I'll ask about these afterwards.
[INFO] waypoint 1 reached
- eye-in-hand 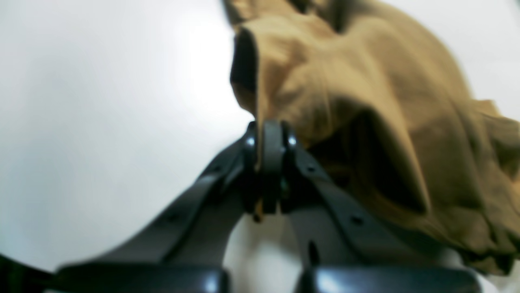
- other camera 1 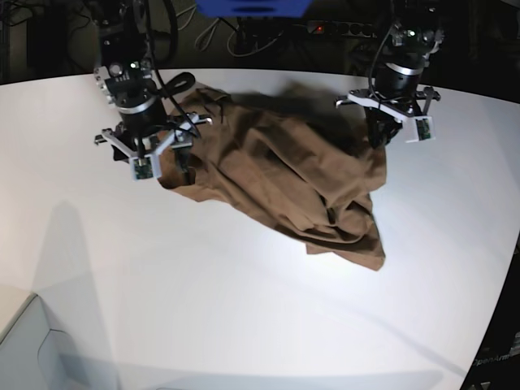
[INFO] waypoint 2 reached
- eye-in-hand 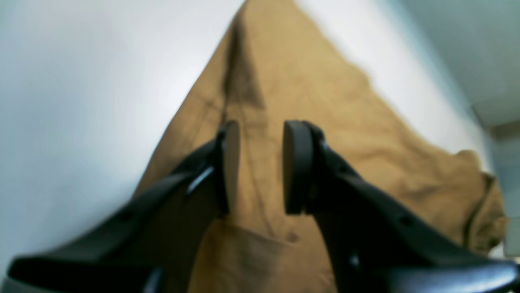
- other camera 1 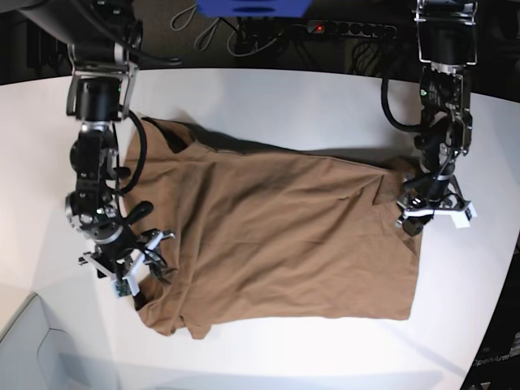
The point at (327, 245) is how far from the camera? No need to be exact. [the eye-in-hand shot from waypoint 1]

7 centimetres

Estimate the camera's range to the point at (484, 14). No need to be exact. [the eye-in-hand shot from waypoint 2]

42 centimetres

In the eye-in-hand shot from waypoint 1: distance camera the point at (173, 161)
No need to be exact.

18 centimetres

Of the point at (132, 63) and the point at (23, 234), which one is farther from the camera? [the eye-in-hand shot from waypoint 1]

the point at (132, 63)

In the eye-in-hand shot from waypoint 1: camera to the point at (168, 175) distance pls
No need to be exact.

17 centimetres

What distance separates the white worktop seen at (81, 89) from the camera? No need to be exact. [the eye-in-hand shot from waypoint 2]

13 centimetres

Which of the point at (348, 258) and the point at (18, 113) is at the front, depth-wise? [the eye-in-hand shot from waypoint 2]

the point at (348, 258)

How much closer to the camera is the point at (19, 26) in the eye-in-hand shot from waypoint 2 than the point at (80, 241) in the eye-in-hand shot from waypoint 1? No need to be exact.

3 centimetres

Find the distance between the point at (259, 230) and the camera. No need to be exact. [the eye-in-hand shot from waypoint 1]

17 centimetres

